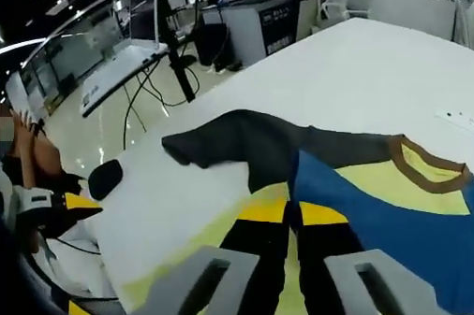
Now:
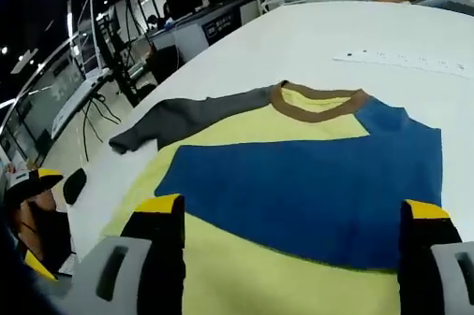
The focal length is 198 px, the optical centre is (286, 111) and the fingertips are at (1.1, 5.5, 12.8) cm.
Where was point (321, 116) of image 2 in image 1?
[437, 187]
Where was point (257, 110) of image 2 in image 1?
[380, 164]
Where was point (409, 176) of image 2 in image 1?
out of view
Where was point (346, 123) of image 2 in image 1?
[455, 199]
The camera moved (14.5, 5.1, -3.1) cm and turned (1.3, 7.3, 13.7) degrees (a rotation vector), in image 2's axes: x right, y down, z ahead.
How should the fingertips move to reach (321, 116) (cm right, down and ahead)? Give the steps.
Same point in image 1: (437, 187)
Lens distortion: too large to triangulate
Estimated depth ≈ 23.5 cm
Right of the camera = (x - centre x) × depth / focal length = (321 - 286) × 23.5 / 198 = 4.2 cm
Down from the camera = (y - centre y) × depth / focal length = (116 - 111) × 23.5 / 198 = 0.6 cm
From the fingertips = (right, down, depth) - fingertips = (4.2, 0.6, 23.5) - (1.1, 5.5, 12.8) = (3.1, -4.9, 10.7) cm
Is that point where the fingertips would close? no
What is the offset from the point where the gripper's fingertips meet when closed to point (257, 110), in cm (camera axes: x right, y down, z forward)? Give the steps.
Same point in image 1: (380, 164)
Lens distortion: too large to triangulate
Estimated depth ≈ 27.1 cm
Right of the camera = (x - centre x) × depth / focal length = (257 - 286) × 27.1 / 198 = -4.0 cm
Down from the camera = (y - centre y) × depth / focal length = (110 - 111) × 27.1 / 198 = -0.1 cm
From the fingertips = (right, down, depth) - fingertips = (-4.0, -0.1, 27.1) - (1.1, 5.5, 12.8) = (-5.1, -5.6, 14.3) cm
Is that point where the fingertips would close? no
